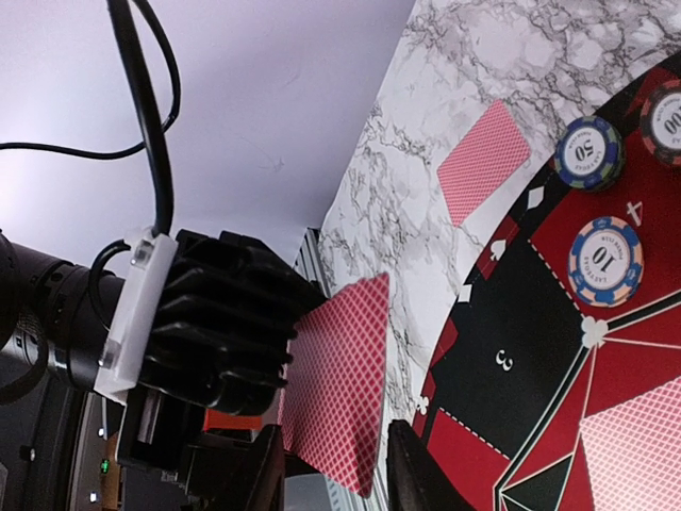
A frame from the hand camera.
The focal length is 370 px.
Could you estimate how far pixel (283,28) is from the camera in centimeters? Answer in a sentence.
From the viewpoint of this photo, pixel (283,28) is 42.4 cm away.
the camera and pixel (135,368) more than 12 cm apart? (Y/N)
N
Ranking pixel (70,25) and pixel (541,75) by distance from the camera, which comes out farther? Answer in a sentence.
Comparing pixel (70,25) with pixel (541,75), the object at greater depth is pixel (70,25).
